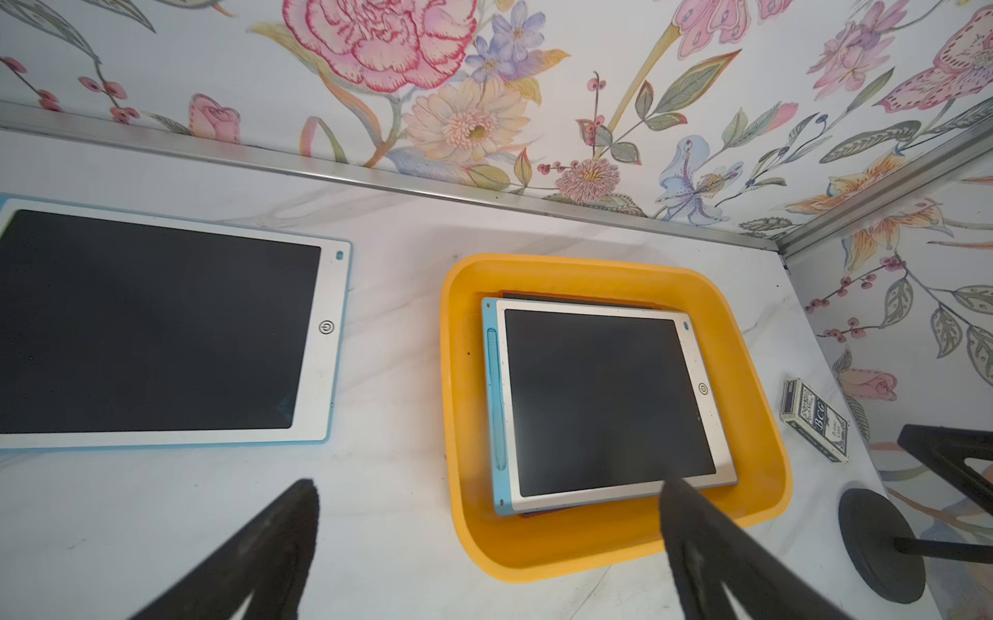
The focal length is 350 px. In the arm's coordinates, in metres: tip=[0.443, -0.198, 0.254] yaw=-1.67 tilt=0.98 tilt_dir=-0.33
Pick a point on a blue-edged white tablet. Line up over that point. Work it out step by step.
Blue-edged white tablet: pixel (605, 420)
Where the gripper would land: (400, 495)
Gap right in the picture: about 0.199 m
Gap up in the picture: about 0.065 m
Picture right, in the arm's axes = (cos(yaw), sin(yaw)) = (cos(-1.67), sin(-1.67)) = (-0.099, -0.995)
Picture up, in the arm's axes = (-sin(yaw), cos(yaw)) = (0.995, -0.099)
Move = gap right * picture right + gap up * picture up = 0.199 * (-0.099, -0.995) + 0.065 * (0.995, -0.099) = (0.045, -0.204) m
New position = tip + move = (0.443, -0.198) + (0.045, -0.204) = (0.488, -0.402) m
Distance to move = sqrt(0.045^2 + (-0.204)^2) = 0.209 m
Already lined up (within 0.02 m)? 0.209 >= 0.02, so no
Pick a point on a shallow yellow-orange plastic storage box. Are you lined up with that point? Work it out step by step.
Shallow yellow-orange plastic storage box: pixel (553, 543)
Where the gripper would land: (400, 495)
Gap right in the picture: about 0.120 m
Gap up in the picture: about -0.032 m
Picture right, in the arm's axes = (cos(yaw), sin(yaw)) = (cos(-1.67), sin(-1.67)) = (-0.099, -0.995)
Picture up, in the arm's axes = (-sin(yaw), cos(yaw)) = (0.995, -0.099)
Move = gap right * picture right + gap up * picture up = 0.120 * (-0.099, -0.995) + (-0.032) * (0.995, -0.099) = (-0.044, -0.116) m
New position = tip + move = (0.443, -0.198) + (-0.044, -0.116) = (0.399, -0.314) m
Distance to move = sqrt((-0.044)^2 + (-0.116)^2) = 0.124 m
Lined up (within 0.02 m)? 0.124 >= 0.02, so no
